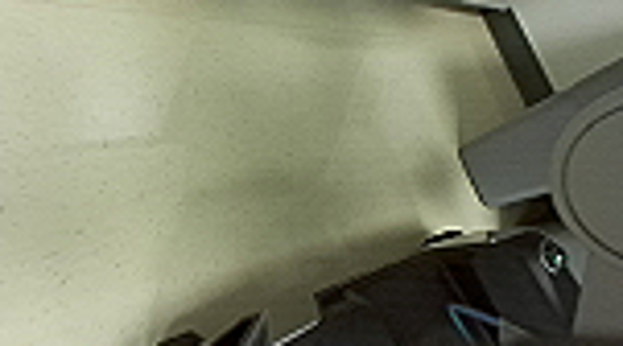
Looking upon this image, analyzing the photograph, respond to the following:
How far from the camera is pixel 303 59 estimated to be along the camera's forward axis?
0.941m

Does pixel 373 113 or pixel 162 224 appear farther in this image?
pixel 373 113

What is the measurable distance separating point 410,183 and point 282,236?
0.400m

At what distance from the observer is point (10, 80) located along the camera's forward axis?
2.061ft

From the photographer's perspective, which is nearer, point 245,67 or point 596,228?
point 596,228

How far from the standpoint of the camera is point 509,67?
1428mm

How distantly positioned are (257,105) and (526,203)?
930 millimetres

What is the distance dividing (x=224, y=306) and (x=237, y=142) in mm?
319

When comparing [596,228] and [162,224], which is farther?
[162,224]

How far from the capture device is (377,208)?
0.888 meters

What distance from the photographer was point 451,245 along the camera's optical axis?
611 millimetres

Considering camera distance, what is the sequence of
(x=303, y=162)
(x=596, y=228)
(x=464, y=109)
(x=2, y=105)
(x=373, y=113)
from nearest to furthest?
(x=596, y=228) < (x=2, y=105) < (x=303, y=162) < (x=373, y=113) < (x=464, y=109)

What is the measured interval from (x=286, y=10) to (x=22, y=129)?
0.677 meters

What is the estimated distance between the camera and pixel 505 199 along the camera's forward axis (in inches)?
41.25

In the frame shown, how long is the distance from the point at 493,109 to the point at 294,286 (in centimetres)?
100.1

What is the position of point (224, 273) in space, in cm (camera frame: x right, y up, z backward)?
(-15.3, -17.9, -66.9)

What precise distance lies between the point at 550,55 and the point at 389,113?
0.738 m

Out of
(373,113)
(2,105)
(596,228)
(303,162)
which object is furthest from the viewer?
(373,113)

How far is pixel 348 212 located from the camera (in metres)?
0.841

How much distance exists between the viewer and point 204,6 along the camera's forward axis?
865 mm

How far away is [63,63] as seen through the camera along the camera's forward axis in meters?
0.676

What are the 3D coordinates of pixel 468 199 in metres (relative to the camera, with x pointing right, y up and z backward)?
(0.451, -0.077, -1.065)

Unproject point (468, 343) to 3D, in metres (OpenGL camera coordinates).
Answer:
(0.212, -0.232, -0.503)
